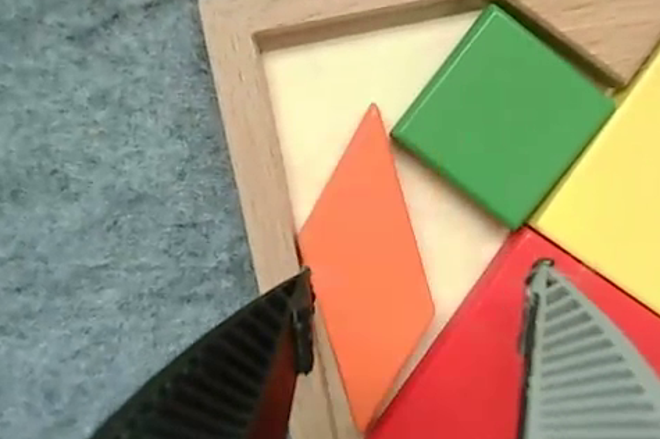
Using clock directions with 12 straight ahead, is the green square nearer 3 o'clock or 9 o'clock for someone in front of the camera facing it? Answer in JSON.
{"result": "9 o'clock"}
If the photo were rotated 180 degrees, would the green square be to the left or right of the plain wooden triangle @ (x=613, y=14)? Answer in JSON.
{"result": "right"}
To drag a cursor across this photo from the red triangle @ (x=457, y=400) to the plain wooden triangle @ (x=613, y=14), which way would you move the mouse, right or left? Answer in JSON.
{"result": "right"}
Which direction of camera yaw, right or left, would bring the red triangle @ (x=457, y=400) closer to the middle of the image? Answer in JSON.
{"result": "right"}
